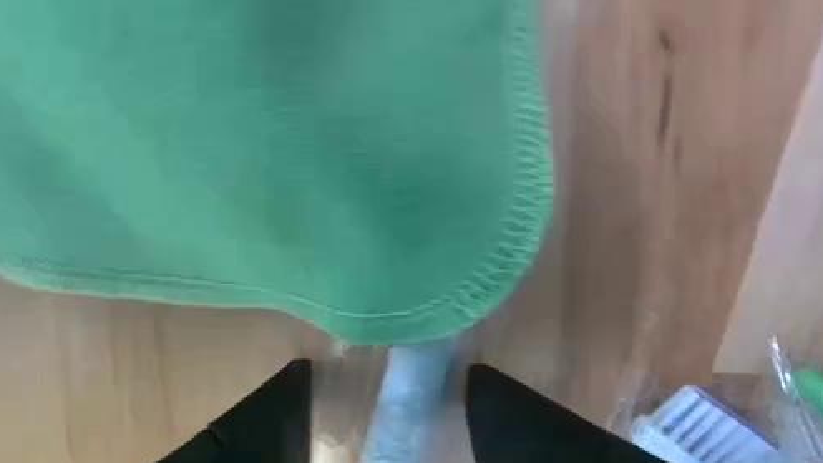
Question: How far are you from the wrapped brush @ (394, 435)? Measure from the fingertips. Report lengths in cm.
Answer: It measures 0.8 centimeters.

